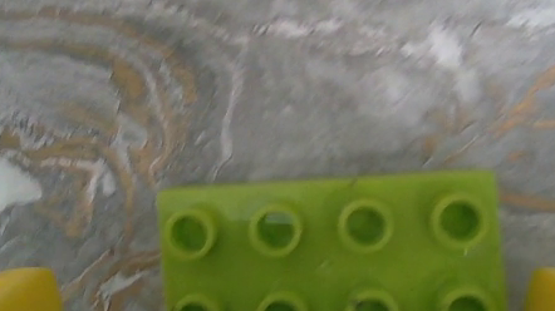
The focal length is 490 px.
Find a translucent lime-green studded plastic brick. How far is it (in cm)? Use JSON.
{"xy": [384, 261], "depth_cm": 9.0}
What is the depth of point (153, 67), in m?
0.107
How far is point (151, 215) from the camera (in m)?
0.106
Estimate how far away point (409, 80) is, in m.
0.099
